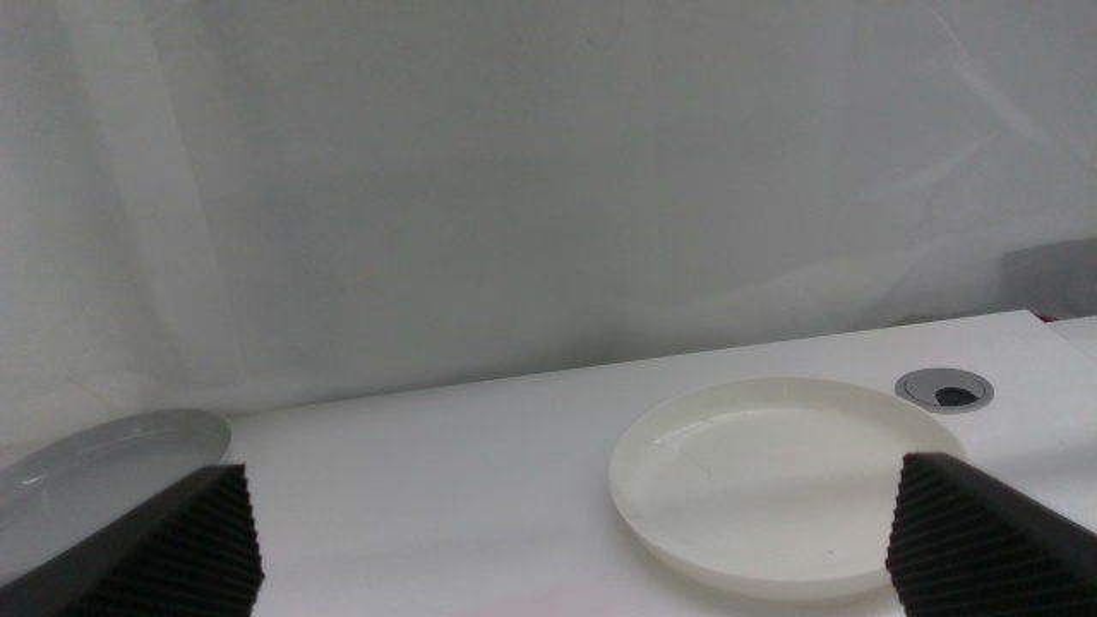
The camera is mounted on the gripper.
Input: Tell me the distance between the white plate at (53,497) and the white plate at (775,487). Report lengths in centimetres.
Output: 49.4
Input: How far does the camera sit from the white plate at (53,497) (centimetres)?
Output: 55.3
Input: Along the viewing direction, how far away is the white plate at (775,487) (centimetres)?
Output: 42.6
